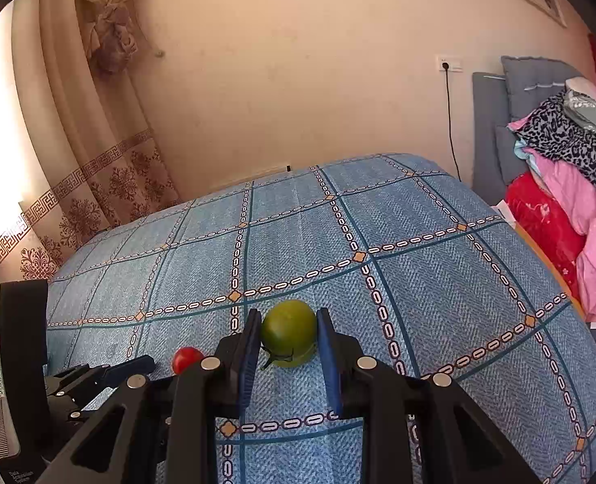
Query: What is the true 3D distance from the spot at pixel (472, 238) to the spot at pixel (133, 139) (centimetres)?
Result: 124.9cm
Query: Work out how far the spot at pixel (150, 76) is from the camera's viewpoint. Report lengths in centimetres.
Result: 82.5cm
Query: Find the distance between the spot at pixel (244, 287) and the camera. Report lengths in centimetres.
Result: 24.5cm
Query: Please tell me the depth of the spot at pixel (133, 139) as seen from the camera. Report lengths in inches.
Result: 35.5in
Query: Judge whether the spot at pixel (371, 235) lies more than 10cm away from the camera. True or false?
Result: True
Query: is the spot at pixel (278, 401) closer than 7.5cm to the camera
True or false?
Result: False
